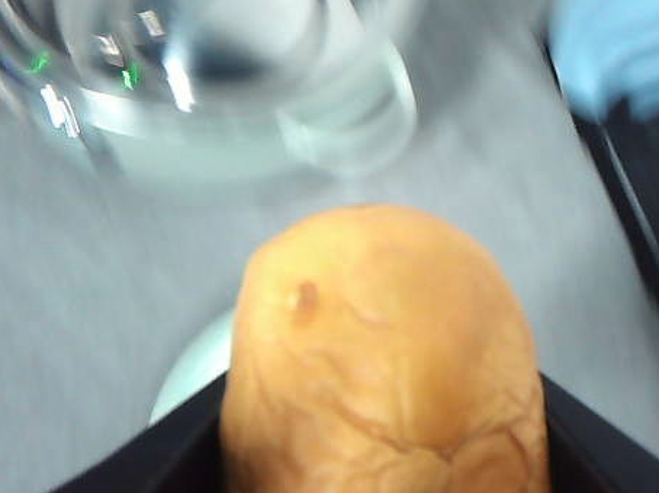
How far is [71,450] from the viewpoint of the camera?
0.411m

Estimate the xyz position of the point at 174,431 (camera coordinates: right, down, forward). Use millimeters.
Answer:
(-20, 24, 88)

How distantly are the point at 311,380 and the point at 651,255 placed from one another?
0.403 metres

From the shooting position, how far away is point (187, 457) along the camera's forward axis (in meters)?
0.084

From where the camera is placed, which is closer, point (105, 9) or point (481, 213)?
point (105, 9)

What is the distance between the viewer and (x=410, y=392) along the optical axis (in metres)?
0.080

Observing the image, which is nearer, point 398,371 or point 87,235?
point 398,371

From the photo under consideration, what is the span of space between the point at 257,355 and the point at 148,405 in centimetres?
35.0

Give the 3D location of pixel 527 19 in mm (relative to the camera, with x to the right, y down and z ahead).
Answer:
(146, -167, 471)

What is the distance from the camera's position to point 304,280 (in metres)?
0.092

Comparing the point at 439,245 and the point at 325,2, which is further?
the point at 325,2

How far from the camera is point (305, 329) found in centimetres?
8.7

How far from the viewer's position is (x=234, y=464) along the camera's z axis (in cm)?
9.0

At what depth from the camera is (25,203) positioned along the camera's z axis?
437 millimetres

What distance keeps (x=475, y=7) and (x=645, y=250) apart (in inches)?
8.31

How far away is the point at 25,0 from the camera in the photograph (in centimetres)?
35.5

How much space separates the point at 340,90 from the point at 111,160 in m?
0.184
